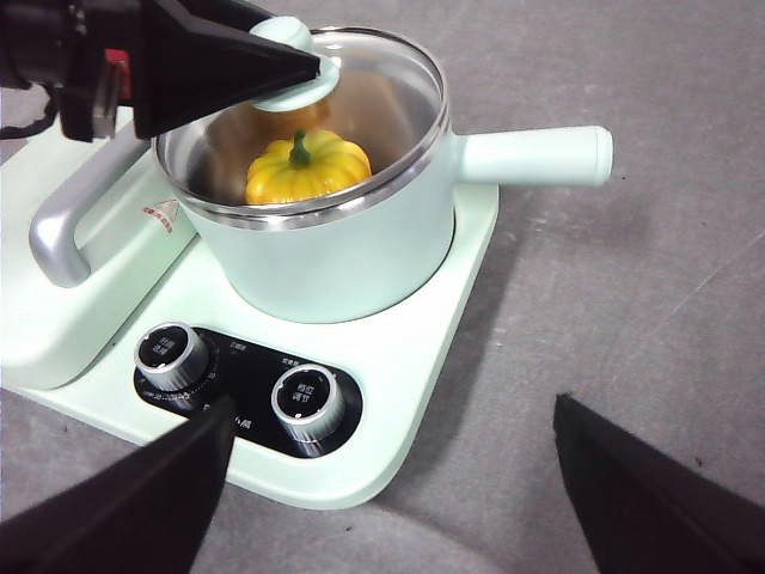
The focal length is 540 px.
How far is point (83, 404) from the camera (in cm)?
29.5
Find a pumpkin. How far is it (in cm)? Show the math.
Pixel: (307, 168)
Opposite edges: (246, 180), (364, 152)
Apparent span = √((364 − 246)² + (180 − 152)²) = 121 px
True span ≈ 7.3 cm
Distance = focal length × true span / apparent span = 540 × 7.3 / 121 = 32.6 cm
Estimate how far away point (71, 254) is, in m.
0.296
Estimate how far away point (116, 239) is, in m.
0.323
